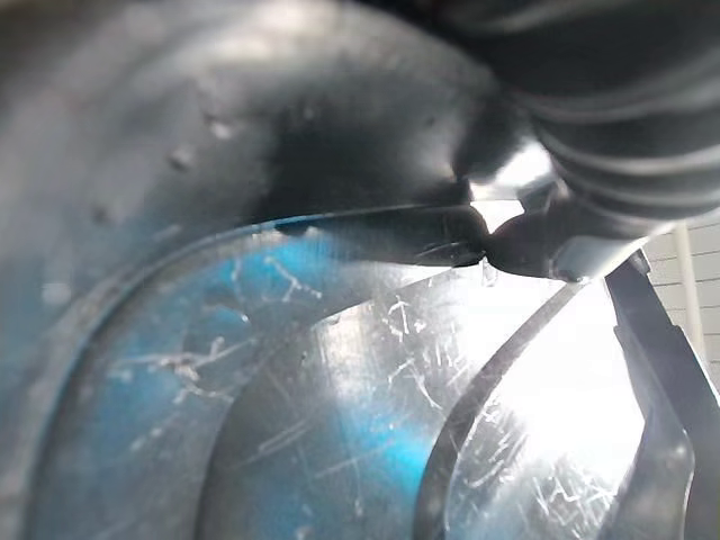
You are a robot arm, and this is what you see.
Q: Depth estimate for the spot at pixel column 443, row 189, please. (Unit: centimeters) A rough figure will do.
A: 10 centimetres
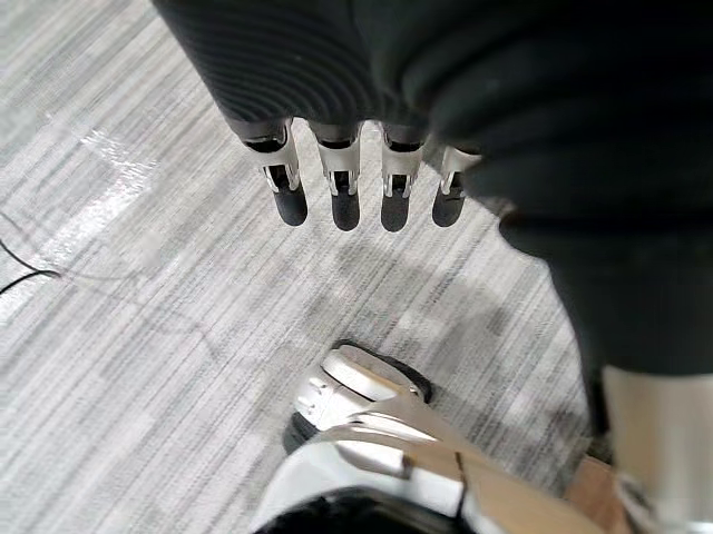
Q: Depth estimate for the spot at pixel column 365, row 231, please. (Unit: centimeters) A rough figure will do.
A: 59 centimetres
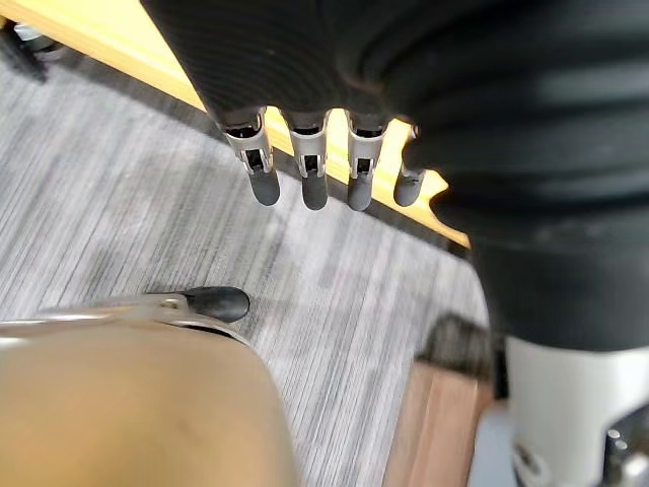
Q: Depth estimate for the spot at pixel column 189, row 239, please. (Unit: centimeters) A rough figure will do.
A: 53 centimetres
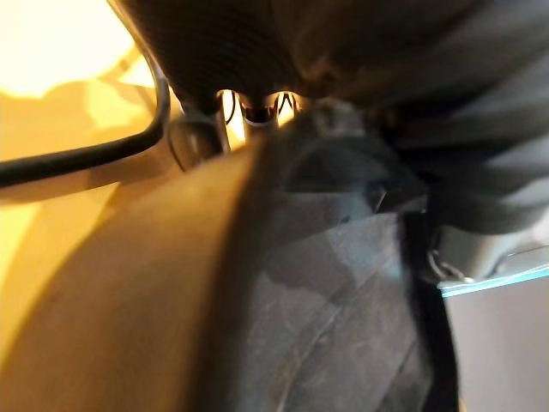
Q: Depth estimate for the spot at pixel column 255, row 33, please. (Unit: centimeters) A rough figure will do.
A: 5 centimetres
